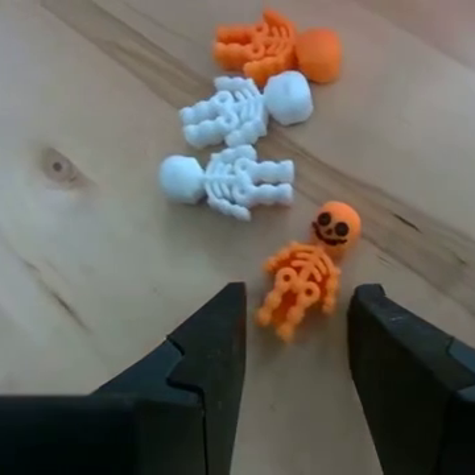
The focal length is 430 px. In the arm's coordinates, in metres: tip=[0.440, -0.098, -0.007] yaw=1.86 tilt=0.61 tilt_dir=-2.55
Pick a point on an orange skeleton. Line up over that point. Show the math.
Orange skeleton: pixel (306, 269)
Where the gripper would land: (306, 308)
Gap right in the picture ≈ 0.001 m
Gap up in the picture ≈ 0.008 m
Picture right, in the arm's axes = (cos(yaw), sin(yaw)) = (cos(1.86), sin(1.86)) = (-0.285, 0.958)
Picture up, in the arm's axes = (-sin(yaw), cos(yaw)) = (-0.958, -0.285)
Move = gap right × picture right + gap up × picture up = 0.001 × (-0.285, 0.958) + 0.008 × (-0.958, -0.285) = (-0.008, -0.001) m
Target = tip + move = (0.440, -0.098) + (-0.008, -0.001) = (0.432, -0.099) m
Distance to move = √((-0.008)² + (-0.001)²) = 0.008 m
Lined up before moving (within 0.02 m)? 0.008 < 0.02, so yes
